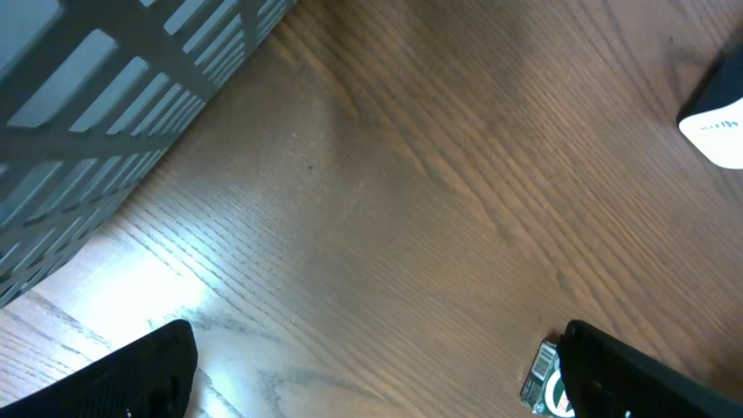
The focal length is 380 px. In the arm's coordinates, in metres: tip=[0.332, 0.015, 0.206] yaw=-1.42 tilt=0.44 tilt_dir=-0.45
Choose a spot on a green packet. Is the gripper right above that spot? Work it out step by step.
Green packet: pixel (542, 393)
Where the gripper would land: (304, 226)
Gap right in the picture ~ 0.221 m
Gap up in the picture ~ -0.163 m
Picture right, in the arm's axes = (cos(yaw), sin(yaw)) = (cos(-1.42), sin(-1.42)) = (0.150, -0.989)
Picture up, in the arm's axes = (-sin(yaw), cos(yaw)) = (0.989, 0.150)
Move = gap right * picture right + gap up * picture up = 0.221 * (0.150, -0.989) + (-0.163) * (0.989, 0.150) = (-0.128, -0.243) m
New position = tip + move = (0.332, 0.015) + (-0.128, -0.243) = (0.204, -0.228) m
Length of the move = sqrt((-0.128)**2 + (-0.243)**2) = 0.275 m
Lined up (within 0.02 m)? 0.275 >= 0.02, so no
